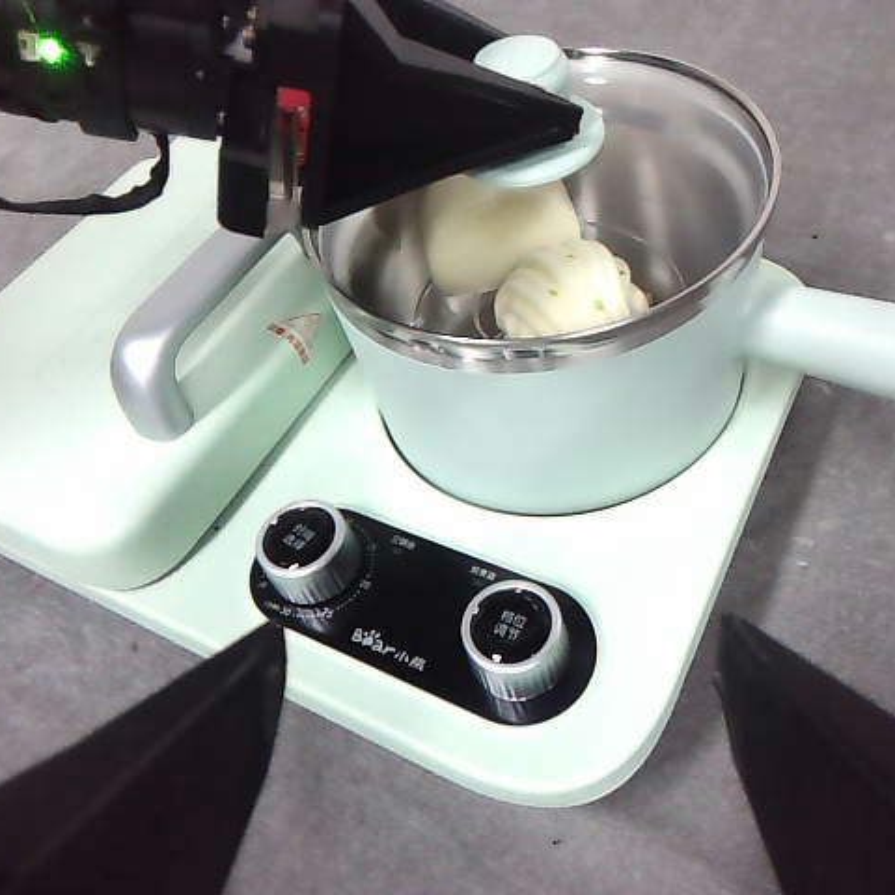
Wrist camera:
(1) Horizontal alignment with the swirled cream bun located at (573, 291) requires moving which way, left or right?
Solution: Right, I think.
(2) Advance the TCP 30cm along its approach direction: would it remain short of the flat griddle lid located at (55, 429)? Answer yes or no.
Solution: No.
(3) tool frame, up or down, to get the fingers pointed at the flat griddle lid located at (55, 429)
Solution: Move down.
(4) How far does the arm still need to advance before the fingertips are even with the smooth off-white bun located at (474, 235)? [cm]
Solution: I'd say 22.6cm.
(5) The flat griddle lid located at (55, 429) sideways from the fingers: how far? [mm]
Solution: Probably 174mm left.
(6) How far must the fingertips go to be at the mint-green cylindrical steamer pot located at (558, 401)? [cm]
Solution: It's 14.7cm.
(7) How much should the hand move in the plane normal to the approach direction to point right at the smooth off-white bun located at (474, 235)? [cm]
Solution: Shift 0.9cm left and 3.0cm up.
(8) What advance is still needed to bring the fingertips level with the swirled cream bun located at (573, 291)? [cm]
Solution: About 18.7cm along the axis.
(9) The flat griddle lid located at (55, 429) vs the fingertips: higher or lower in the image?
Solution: In the image, the flat griddle lid located at (55, 429) appears higher than the fingertips.
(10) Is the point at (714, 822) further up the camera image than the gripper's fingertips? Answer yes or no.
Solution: No.
